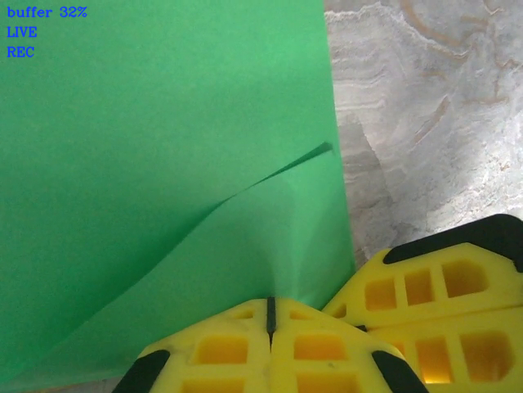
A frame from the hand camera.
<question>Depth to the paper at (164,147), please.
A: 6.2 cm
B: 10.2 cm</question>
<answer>A</answer>
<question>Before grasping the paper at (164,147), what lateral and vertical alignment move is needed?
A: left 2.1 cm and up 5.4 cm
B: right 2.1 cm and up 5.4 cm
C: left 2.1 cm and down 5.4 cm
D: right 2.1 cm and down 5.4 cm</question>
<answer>A</answer>
